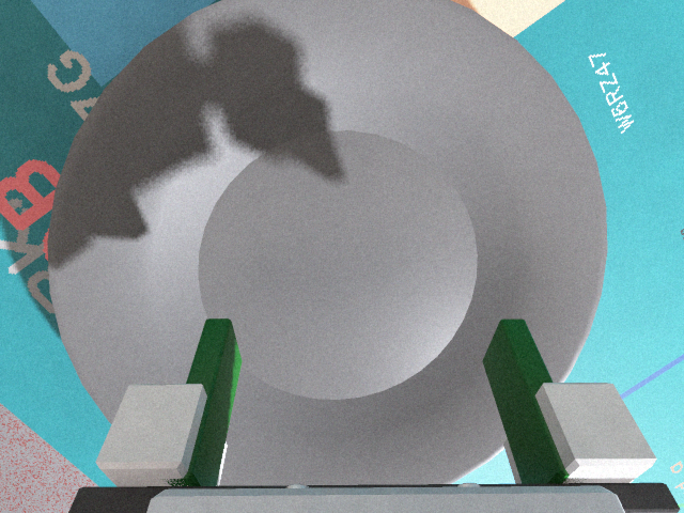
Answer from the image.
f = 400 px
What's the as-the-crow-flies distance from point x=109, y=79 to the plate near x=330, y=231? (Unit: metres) 0.101 m
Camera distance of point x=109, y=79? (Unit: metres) 0.148 m
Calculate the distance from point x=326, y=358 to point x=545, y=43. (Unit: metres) 0.164 m
